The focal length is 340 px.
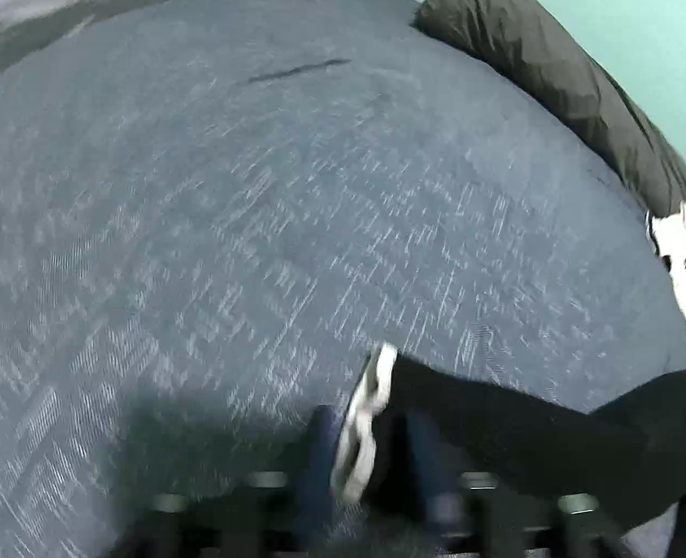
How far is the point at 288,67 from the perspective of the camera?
26.8 cm

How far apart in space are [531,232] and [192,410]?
0.279 metres

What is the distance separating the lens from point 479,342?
16.7cm

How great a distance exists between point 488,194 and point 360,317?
7.21 inches

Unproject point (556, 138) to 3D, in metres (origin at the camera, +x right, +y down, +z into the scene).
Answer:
(0.372, -0.270, 0.480)

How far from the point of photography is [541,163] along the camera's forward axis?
0.373m

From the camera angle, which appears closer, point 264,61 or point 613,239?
point 264,61

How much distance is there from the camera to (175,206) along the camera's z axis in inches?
5.75

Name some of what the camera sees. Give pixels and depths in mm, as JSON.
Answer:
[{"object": "black sleeve", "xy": [532, 423], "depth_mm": 143}]

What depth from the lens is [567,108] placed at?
0.535 metres

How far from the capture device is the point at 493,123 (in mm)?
379

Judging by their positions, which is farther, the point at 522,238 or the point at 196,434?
the point at 522,238

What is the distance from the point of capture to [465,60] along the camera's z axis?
53.4 cm

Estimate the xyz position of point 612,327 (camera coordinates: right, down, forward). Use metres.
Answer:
(0.253, 0.037, 0.240)

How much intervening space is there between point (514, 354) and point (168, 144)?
0.235 m

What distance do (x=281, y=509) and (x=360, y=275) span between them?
11.3 centimetres

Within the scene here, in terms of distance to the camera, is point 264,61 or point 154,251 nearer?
point 154,251

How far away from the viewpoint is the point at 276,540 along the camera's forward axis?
0.059m
